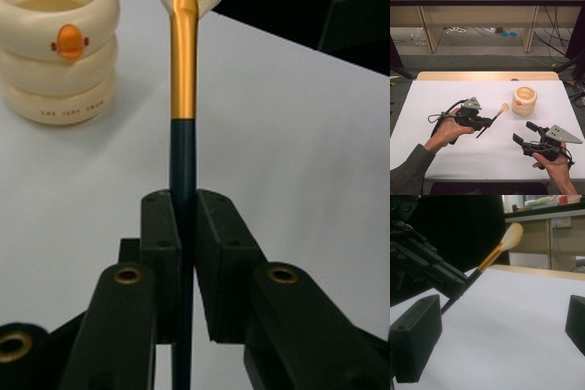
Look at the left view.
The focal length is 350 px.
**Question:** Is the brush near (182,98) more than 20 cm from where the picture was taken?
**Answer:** nope

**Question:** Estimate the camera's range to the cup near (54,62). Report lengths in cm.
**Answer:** 24.3 cm

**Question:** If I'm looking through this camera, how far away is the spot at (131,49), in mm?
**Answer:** 378 mm

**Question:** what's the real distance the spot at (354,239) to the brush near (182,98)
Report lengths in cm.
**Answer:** 25.3 cm

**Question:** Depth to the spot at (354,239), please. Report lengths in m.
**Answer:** 0.300 m

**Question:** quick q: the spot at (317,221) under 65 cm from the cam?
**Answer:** yep

